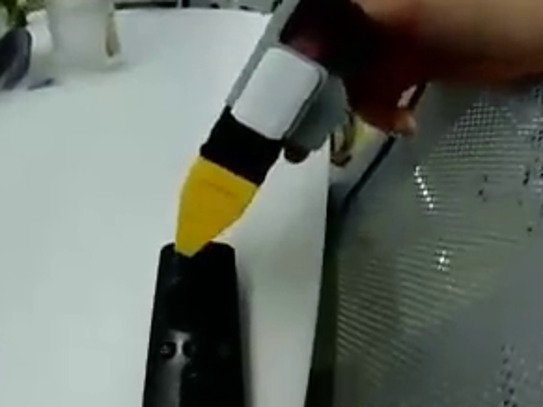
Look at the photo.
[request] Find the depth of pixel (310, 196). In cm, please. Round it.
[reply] 27 cm
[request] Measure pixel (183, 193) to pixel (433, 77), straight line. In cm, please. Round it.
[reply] 11 cm
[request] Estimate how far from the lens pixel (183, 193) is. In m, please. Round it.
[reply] 0.15 m
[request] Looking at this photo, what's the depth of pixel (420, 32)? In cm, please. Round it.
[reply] 13 cm
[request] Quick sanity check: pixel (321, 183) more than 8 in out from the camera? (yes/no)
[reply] Yes
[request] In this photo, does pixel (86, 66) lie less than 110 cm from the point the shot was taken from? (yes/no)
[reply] Yes
